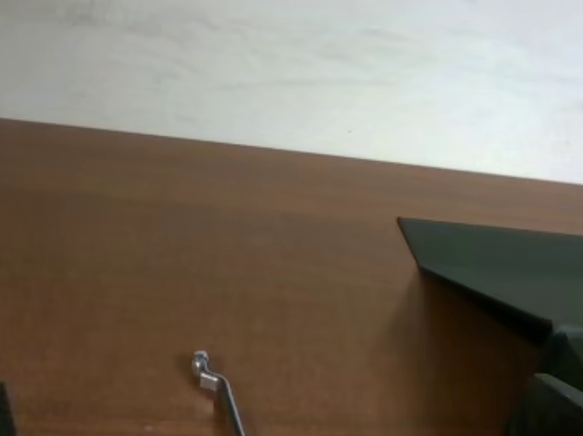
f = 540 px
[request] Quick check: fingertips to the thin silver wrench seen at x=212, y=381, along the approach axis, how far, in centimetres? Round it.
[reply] Roughly 16 centimetres.
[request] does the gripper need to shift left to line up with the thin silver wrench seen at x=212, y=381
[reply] yep
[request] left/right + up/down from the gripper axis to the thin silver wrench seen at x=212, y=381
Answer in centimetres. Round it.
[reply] 3 centimetres left, 15 centimetres down.
